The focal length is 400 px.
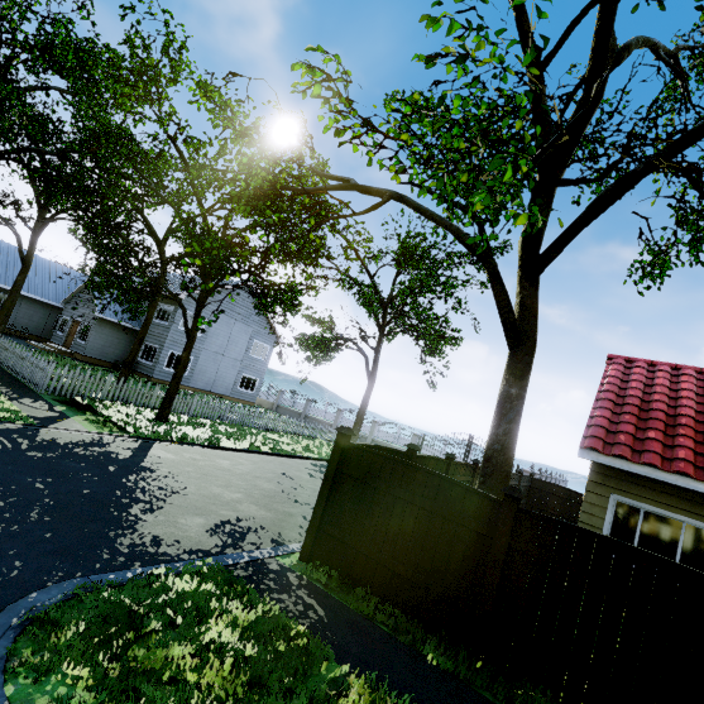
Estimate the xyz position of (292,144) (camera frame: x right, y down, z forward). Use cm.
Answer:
(-189, -650, 1259)

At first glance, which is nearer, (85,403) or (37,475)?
(37,475)

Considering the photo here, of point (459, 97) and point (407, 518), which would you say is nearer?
point (459, 97)

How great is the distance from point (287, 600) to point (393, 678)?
1.64 meters

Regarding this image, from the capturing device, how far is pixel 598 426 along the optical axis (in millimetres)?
10364

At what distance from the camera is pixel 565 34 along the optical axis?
28.5 ft

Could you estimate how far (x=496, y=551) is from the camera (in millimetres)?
5469

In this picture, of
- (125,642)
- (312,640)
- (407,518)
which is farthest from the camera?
(407,518)

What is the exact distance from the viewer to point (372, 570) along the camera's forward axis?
20.7 ft

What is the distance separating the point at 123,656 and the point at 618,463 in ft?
33.1

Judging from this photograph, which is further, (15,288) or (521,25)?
(15,288)

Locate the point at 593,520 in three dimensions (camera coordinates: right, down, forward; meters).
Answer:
(5.72, 4.00, 9.85)

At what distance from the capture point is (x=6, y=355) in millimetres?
15636

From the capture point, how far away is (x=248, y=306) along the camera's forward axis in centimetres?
3274

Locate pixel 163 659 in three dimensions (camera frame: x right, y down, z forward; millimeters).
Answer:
(-1714, 2783, 3619)

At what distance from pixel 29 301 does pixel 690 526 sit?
3947cm

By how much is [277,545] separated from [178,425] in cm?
938

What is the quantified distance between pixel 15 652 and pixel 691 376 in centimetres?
1504

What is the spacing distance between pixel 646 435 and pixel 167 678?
10803 millimetres

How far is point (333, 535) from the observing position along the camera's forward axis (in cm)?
679

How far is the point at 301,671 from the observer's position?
400cm

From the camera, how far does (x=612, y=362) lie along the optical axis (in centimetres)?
1281

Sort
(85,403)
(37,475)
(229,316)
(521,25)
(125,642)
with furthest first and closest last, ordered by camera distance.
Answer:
(229,316), (85,403), (521,25), (37,475), (125,642)
